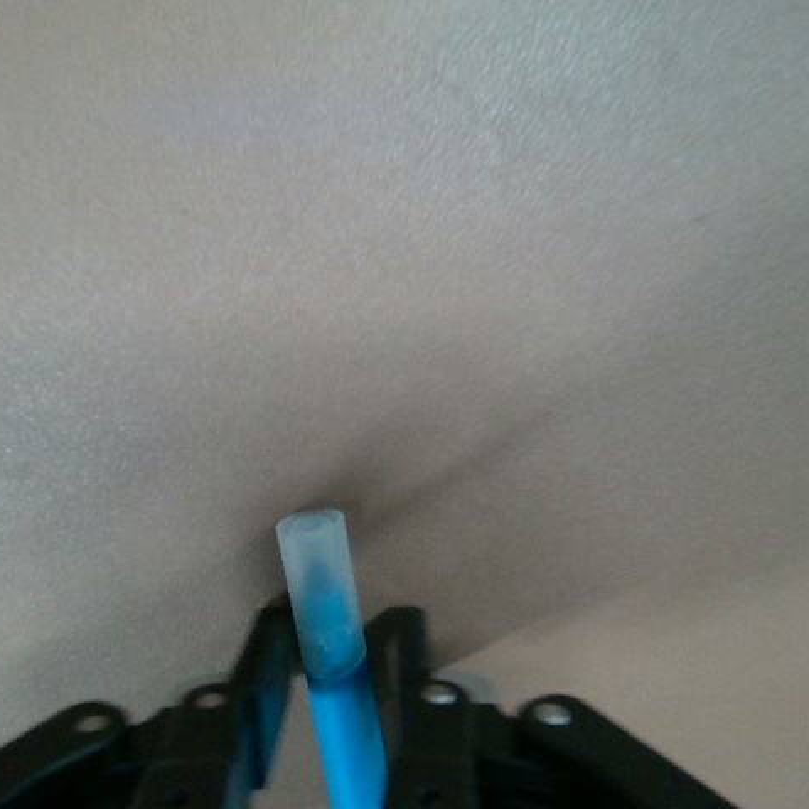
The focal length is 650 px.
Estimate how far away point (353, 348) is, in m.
0.143
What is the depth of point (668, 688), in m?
0.163
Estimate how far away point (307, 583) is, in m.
0.141
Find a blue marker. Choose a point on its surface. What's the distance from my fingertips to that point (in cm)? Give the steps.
Where the fingertips would meet: pixel (341, 644), depth ≈ 16.4 cm
Blue marker: pixel (316, 551), depth ≈ 14.0 cm
Ahead = object depth − fingertip depth = 14.0 − 16.4 = -2.4 cm
Right of the fingertips ≈ -0.4 cm
Down from the fingertips ≈ -2.9 cm
Total distance = √(ahead² + right² + down²) = √((-2.4)² + (-0.4)² + (-2.9)²) = 3.8 cm
